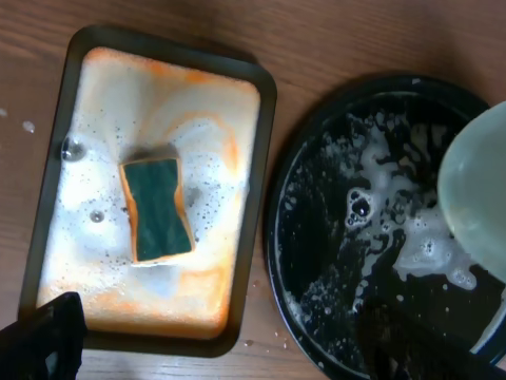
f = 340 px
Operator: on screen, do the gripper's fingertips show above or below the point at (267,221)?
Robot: below
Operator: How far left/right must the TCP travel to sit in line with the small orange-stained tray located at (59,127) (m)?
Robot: left by 0.144 m
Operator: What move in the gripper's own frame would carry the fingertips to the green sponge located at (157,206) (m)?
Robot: left by 0.055 m / down by 0.074 m / forward by 0.195 m
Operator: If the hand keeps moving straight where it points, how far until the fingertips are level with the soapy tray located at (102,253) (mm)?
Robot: roughly 185 mm
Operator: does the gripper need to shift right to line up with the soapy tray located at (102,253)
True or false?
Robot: false
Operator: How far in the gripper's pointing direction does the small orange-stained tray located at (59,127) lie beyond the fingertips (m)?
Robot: roughly 0.228 m
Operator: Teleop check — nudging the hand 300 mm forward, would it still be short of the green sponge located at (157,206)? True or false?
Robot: false
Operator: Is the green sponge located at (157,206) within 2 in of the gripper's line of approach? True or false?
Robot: false
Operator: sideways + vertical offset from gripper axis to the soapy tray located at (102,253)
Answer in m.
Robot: left by 0.107 m / down by 0.117 m
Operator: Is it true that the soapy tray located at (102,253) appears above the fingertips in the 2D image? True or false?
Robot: true
